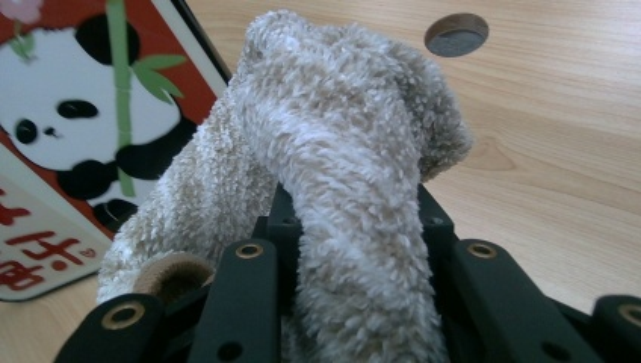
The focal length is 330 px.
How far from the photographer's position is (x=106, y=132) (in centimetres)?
20.4

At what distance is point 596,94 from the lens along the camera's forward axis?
0.686 ft

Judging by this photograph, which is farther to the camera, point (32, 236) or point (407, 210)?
point (32, 236)

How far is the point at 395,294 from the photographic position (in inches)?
2.72

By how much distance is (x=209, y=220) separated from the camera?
0.117 metres

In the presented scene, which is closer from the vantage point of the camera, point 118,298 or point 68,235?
point 118,298

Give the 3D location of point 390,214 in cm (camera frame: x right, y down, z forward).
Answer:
(1.6, 0.8, 7.5)

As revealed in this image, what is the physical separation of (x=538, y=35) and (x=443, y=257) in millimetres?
247

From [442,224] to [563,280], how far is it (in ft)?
0.470

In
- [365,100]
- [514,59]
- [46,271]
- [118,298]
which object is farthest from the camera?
[46,271]

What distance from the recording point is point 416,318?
69mm

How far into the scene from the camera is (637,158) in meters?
0.186

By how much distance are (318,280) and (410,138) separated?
46mm

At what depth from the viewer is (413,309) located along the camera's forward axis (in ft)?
0.226

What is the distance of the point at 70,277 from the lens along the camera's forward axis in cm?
29.2

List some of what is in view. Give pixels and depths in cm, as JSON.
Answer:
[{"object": "board", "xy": [68, 129], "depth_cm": 19.8}, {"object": "cloth", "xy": [340, 152], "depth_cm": 8.2}]

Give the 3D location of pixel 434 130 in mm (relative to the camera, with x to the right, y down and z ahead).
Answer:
(35, -15, 98)

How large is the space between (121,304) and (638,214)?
0.776 feet
